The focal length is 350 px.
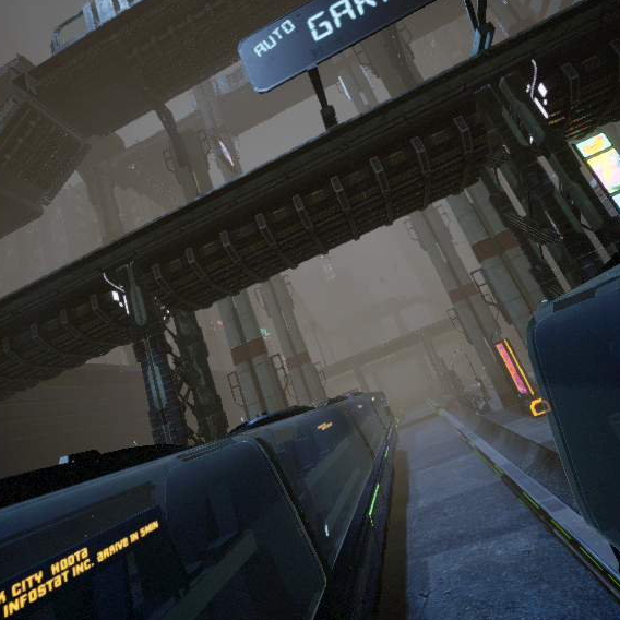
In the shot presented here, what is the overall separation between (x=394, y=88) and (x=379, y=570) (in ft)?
82.2

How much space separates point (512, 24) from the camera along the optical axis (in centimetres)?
3235

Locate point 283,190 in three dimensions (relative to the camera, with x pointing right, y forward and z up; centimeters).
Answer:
(-84, 1122, 382)

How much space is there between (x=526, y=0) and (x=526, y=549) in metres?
57.4

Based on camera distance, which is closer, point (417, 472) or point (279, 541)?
point (279, 541)

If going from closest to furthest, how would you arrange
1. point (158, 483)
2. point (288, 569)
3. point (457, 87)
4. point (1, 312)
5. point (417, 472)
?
point (288, 569) → point (457, 87) → point (1, 312) → point (417, 472) → point (158, 483)

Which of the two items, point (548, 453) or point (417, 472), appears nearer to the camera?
point (548, 453)

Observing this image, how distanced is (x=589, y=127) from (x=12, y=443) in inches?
1156

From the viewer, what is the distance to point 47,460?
2041 centimetres

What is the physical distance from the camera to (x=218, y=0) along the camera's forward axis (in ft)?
68.9

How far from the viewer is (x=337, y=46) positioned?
9069 millimetres

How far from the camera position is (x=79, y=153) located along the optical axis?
26004 millimetres

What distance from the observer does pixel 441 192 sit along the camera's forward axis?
12045 mm

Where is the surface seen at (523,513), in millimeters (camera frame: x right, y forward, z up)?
(7703, 12364, -7337)

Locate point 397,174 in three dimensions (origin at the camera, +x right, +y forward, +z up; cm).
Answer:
(275, 1081, 423)

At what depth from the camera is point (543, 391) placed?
78.5 ft

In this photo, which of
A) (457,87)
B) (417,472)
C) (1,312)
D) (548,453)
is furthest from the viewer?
(417,472)

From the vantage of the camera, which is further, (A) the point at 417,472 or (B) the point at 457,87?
(A) the point at 417,472

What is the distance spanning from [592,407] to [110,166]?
52012mm

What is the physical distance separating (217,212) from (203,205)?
0.49m

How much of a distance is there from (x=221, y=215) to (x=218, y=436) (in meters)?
8.23

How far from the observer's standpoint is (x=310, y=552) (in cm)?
576

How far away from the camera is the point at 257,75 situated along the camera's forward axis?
9585 mm
